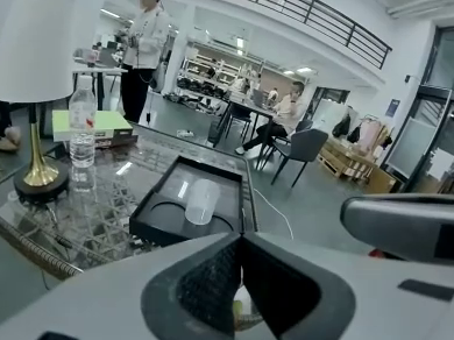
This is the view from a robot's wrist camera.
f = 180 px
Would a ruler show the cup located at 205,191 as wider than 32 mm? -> yes
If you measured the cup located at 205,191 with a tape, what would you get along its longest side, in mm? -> approximately 91 mm
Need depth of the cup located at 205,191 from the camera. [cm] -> approximately 35.2 cm
